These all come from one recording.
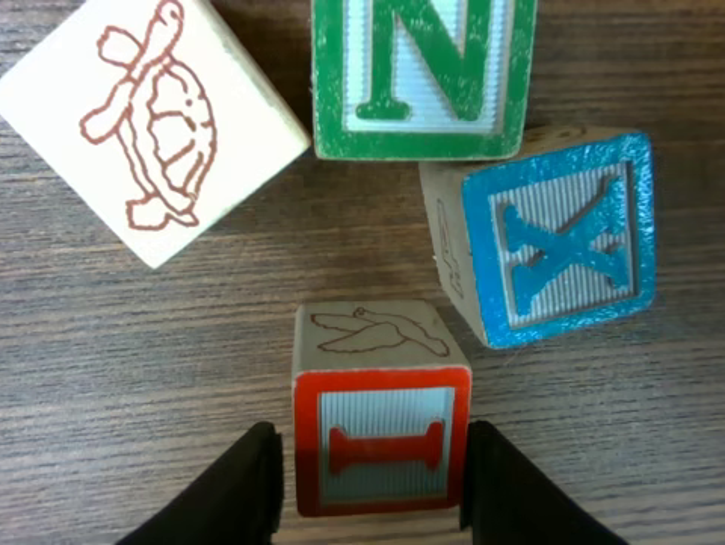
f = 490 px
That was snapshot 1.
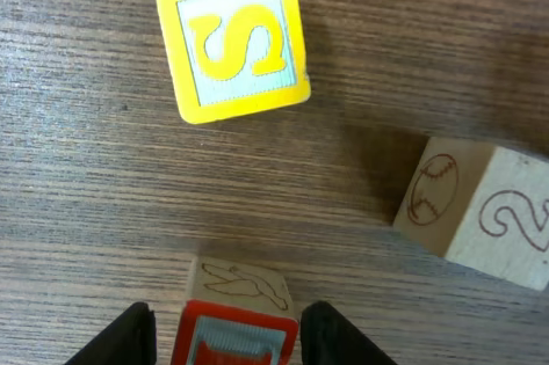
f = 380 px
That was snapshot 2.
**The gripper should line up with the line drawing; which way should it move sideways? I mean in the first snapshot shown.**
left

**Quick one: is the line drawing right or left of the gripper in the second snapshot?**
right

